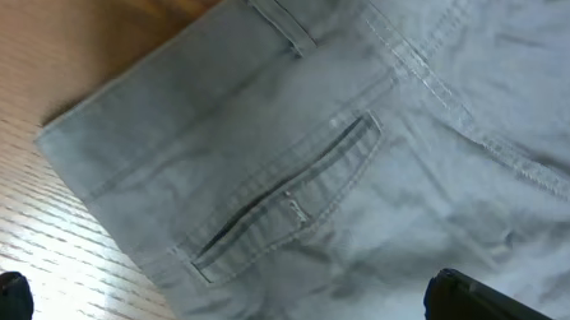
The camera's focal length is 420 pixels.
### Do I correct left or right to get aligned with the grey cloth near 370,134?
right

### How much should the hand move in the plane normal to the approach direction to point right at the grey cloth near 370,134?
0.08 meters right, then 0.03 meters down

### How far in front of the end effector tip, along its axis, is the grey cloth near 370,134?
roughly 0.16 meters

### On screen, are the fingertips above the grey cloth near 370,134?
no

